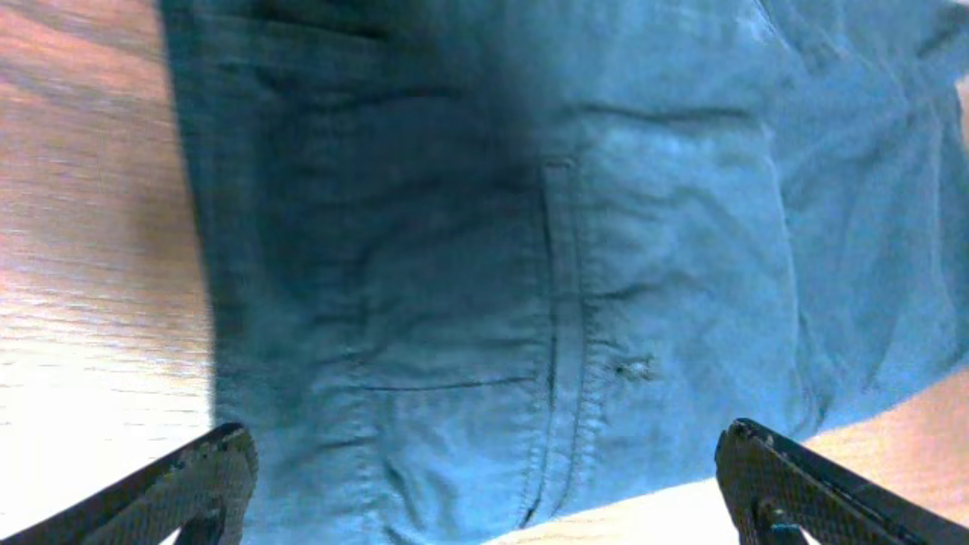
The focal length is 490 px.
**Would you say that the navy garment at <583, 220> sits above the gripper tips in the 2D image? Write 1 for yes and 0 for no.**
1

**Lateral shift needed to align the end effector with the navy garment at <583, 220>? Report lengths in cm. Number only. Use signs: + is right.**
4.1

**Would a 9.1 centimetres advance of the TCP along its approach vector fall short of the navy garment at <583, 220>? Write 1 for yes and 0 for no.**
1

